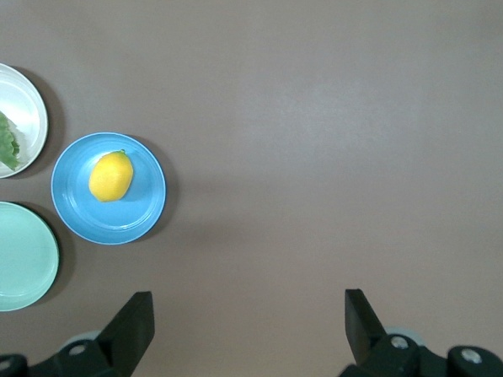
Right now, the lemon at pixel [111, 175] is 446 millimeters from the gripper tips.
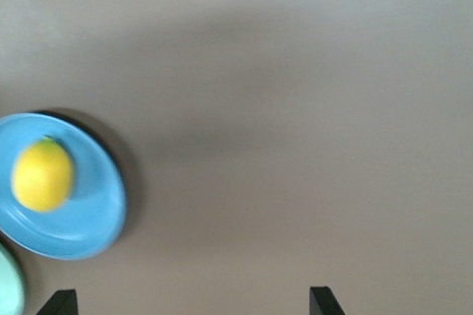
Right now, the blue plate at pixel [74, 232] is 402 millimeters from the gripper tips.
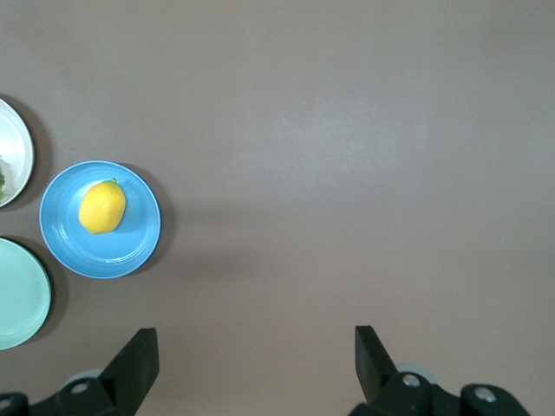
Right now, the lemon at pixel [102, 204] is 443 millimeters from the gripper tips.
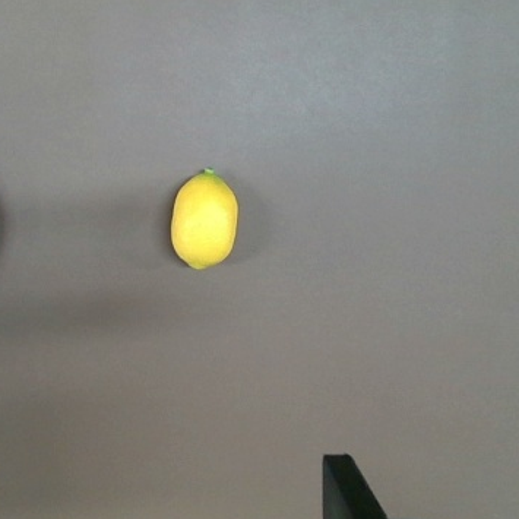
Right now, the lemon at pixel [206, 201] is 361 millimeters from the gripper tips.
